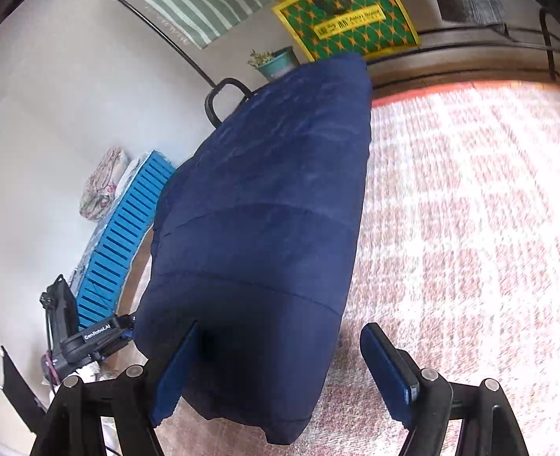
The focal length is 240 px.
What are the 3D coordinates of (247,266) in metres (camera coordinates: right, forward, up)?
(-0.015, 0.112, -0.018)

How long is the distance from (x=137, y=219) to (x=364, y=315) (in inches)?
70.59

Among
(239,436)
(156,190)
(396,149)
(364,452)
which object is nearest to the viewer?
(364,452)

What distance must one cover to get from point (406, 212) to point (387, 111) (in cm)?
13.1

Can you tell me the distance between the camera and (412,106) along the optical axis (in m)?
0.193

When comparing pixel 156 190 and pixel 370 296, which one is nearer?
pixel 370 296

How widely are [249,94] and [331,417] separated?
1.164 metres

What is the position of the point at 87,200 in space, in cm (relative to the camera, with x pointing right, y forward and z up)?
(-168.2, 164.4, 30.1)

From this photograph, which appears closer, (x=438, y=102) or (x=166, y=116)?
(x=438, y=102)

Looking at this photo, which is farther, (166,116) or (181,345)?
(166,116)

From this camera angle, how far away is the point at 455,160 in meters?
0.137

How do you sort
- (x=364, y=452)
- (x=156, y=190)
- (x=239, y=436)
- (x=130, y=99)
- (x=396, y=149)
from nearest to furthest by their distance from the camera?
1. (x=364, y=452)
2. (x=239, y=436)
3. (x=396, y=149)
4. (x=130, y=99)
5. (x=156, y=190)

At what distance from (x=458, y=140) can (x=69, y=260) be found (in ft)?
9.376

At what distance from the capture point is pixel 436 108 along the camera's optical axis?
175 millimetres

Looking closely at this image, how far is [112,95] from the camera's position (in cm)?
128.4

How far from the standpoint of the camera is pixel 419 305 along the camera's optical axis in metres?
0.105

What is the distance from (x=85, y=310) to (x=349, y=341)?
165.0 centimetres

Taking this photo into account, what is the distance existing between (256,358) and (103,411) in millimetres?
64

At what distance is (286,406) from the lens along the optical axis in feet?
0.255

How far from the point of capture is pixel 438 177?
139 millimetres

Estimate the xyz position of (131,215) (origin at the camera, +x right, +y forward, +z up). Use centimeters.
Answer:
(-106.1, 151.8, 12.0)

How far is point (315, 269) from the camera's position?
106 mm

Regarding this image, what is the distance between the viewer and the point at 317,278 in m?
0.104
